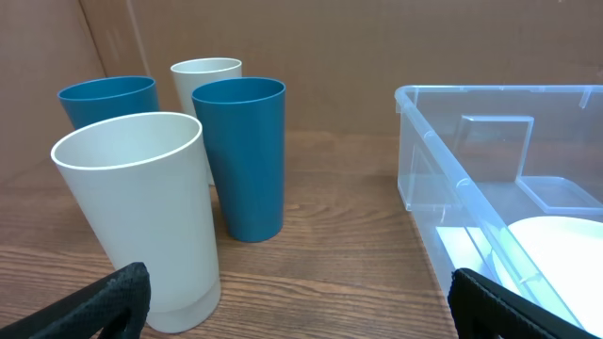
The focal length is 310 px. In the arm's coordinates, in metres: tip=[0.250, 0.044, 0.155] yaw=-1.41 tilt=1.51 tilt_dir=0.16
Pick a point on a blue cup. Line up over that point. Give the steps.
Blue cup: at (239, 103)
Spot straight below the gripper: below the picture
Gap right in the picture ≈ -0.051 m
Gap up in the picture ≈ 0.183 m
Picture right, in the arm's axes = (cos(yaw), sin(yaw)) = (cos(-1.41), sin(-1.41)) = (0.160, -0.987)
Picture up, in the arm's axes = (-sin(yaw), cos(yaw)) = (0.987, 0.160)
Move = gap right · picture right + gap up · picture up = -0.051 · (0.160, -0.987) + 0.183 · (0.987, 0.160) = (0.172, 0.080) m
Target = tip + move = (0.250, 0.044) + (0.172, 0.080) = (0.422, 0.124) m
Distance to move = √(0.172² + 0.080²) = 0.190 m
Lined up already (within 0.02 m)? 0.190 ≥ 0.02, so no
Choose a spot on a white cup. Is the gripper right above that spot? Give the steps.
White cup: at (154, 211)
Spot straight below the gripper: below the picture
Gap right in the picture ≈ -0.092 m
Gap up in the picture ≈ 0.085 m
Picture right, in the arm's axes = (cos(yaw), sin(yaw)) = (cos(-1.41), sin(-1.41)) = (0.160, -0.987)
Picture up, in the arm's axes = (-sin(yaw), cos(yaw)) = (0.987, 0.160)
Move = gap right · picture right + gap up · picture up = -0.092 · (0.160, -0.987) + 0.085 · (0.987, 0.160) = (0.069, 0.104) m
Target = tip + move = (0.250, 0.044) + (0.069, 0.104) = (0.319, 0.148) m
Distance to move = √(0.069² + 0.104²) = 0.125 m
Lined up (within 0.02 m)? 0.125 ≥ 0.02, so no
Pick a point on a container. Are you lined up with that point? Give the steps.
Container: at (501, 164)
Spot straight below the gripper: below the picture
Gap right in the picture ≈ 0.275 m
Gap up in the picture ≈ 0.304 m
Picture right, in the arm's axes = (cos(yaw), sin(yaw)) = (cos(-1.41), sin(-1.41)) = (0.160, -0.987)
Picture up, in the arm's axes = (-sin(yaw), cos(yaw)) = (0.987, 0.160)
Move = gap right · picture right + gap up · picture up = 0.275 · (0.160, -0.987) + 0.304 · (0.987, 0.160) = (0.344, -0.223) m
Target = tip + move = (0.250, 0.044) + (0.344, -0.223) = (0.594, -0.179) m
Distance to move = √(0.344² + (-0.223)²) = 0.410 m
Lined up (within 0.02 m)? 0.410 ≥ 0.02, so no
